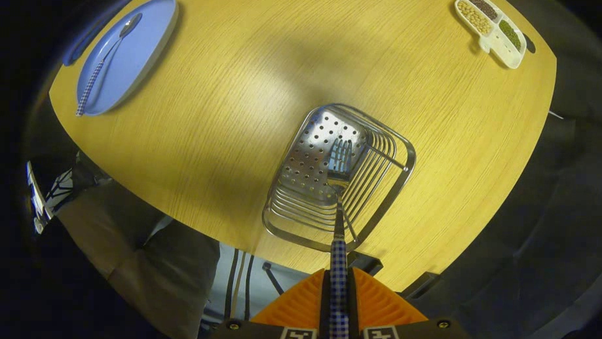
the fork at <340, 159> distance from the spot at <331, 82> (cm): 9
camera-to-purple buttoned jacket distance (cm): Can't see any purple buttoned jacket.
